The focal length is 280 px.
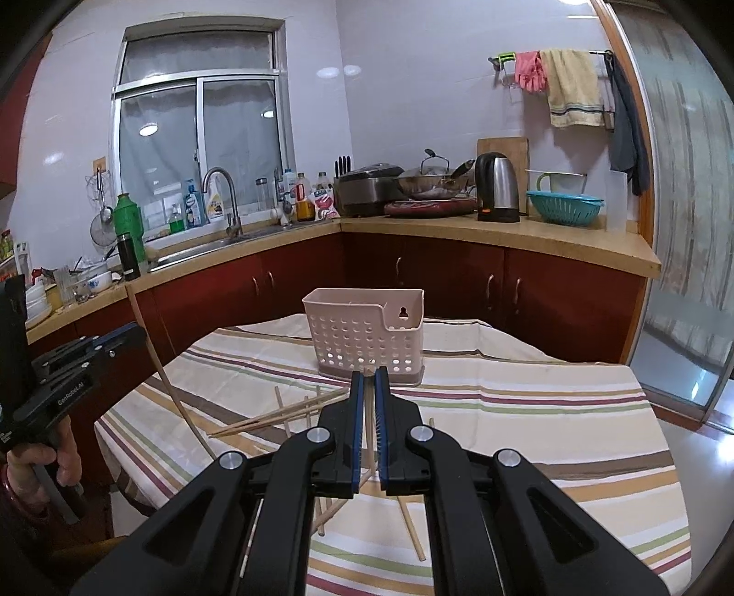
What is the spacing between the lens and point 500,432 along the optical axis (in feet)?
1.062

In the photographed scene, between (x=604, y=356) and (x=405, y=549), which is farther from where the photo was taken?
(x=604, y=356)

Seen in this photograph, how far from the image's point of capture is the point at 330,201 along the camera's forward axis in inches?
54.07

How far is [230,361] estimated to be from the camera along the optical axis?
56.5cm

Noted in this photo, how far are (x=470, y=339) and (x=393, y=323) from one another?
0.695 feet

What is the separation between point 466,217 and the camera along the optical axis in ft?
3.083

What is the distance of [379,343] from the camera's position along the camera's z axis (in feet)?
1.394

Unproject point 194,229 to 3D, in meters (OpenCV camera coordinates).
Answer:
(-0.910, -0.415, 1.231)

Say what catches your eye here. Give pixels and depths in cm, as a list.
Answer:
- basket (365, 337): 42.7 cm
- tablecloth (505, 412): 35.7 cm
- loose chopsticks (275, 415): 40.5 cm

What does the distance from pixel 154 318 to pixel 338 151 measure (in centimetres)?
152.3

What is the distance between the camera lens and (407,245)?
92.1cm

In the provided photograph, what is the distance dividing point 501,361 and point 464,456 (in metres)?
0.460

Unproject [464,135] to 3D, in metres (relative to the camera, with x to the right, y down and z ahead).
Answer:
(0.470, -0.849, 1.128)

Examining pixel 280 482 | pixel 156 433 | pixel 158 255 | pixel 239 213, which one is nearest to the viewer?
pixel 280 482

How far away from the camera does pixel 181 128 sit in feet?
3.713

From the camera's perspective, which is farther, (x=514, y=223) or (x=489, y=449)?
(x=514, y=223)

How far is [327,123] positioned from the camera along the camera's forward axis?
61.51 inches

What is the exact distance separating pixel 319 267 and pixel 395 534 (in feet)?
3.397
